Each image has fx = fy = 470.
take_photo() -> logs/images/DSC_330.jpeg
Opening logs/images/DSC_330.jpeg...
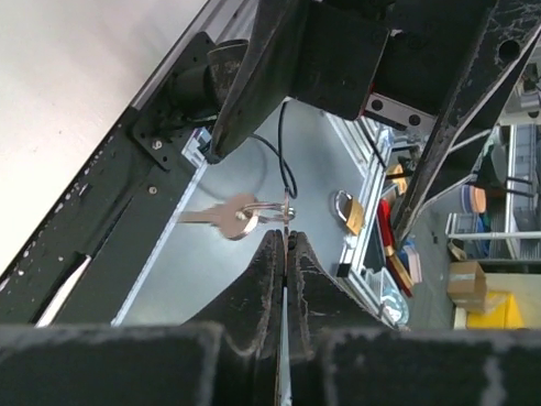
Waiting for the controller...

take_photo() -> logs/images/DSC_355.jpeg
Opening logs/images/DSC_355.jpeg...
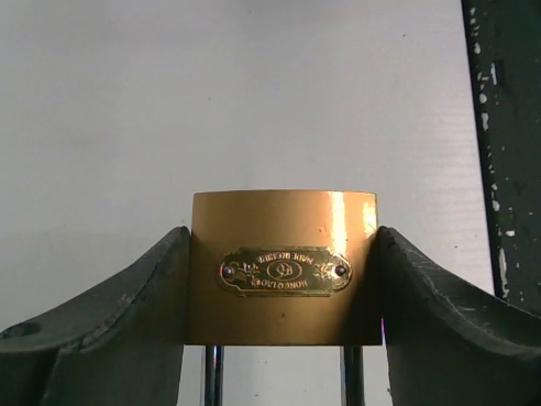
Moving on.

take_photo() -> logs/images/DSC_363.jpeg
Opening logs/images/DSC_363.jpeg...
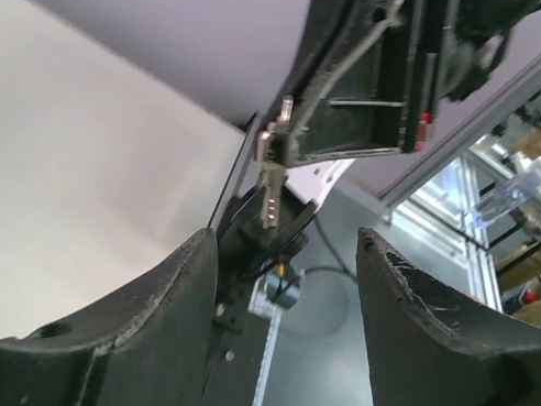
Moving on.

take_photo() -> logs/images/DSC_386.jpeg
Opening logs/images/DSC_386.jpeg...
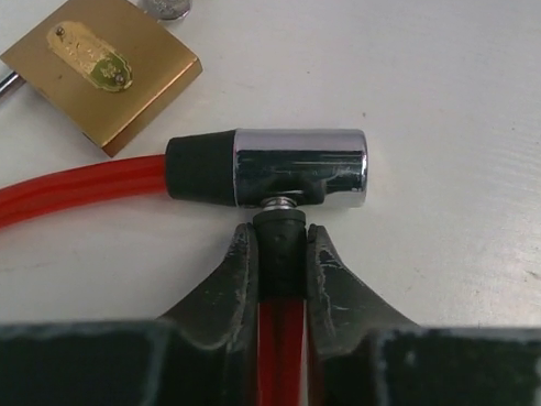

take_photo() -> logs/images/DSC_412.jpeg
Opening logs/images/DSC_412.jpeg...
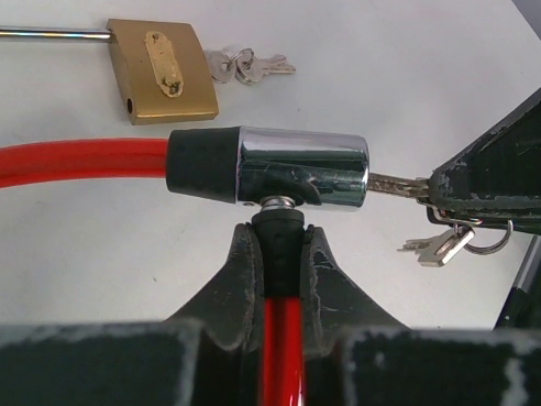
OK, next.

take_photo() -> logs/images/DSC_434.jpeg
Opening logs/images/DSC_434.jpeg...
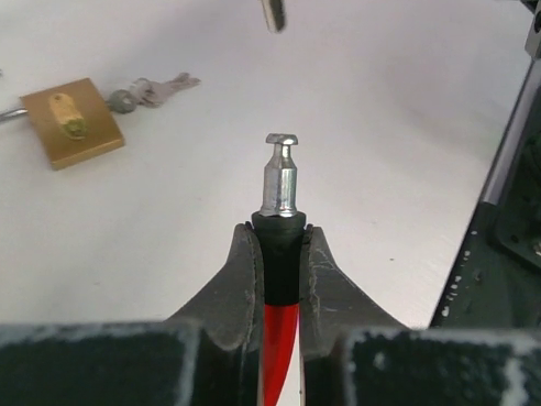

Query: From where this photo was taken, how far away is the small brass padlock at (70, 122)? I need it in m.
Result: 0.297
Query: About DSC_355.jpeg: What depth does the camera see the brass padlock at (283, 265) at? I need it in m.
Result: 0.134
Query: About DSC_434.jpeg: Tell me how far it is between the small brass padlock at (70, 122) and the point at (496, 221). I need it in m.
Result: 0.297
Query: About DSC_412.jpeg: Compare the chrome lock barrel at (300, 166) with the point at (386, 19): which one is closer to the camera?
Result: chrome lock barrel at (300, 166)
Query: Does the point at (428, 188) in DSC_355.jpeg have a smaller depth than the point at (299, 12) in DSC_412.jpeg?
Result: Yes.
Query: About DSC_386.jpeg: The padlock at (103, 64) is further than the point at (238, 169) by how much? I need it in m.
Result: 0.021
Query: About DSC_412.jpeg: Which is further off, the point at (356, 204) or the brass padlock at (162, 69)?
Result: brass padlock at (162, 69)
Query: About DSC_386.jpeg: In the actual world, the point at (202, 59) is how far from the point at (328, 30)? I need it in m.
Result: 0.049
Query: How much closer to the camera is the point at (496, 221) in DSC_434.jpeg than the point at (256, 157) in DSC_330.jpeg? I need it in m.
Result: 0.391
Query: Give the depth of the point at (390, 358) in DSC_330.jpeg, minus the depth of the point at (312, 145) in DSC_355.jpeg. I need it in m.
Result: -0.256
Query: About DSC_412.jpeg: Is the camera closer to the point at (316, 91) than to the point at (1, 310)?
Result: No.
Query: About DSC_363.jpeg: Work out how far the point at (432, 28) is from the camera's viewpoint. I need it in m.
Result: 0.223
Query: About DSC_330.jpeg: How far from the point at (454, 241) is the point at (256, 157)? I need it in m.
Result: 4.214
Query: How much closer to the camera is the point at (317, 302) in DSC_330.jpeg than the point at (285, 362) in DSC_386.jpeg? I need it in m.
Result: 0.034
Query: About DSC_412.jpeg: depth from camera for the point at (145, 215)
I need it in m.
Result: 0.226
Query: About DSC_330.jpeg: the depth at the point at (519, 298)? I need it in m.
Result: 4.358
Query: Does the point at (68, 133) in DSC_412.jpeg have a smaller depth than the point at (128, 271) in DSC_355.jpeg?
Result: No.
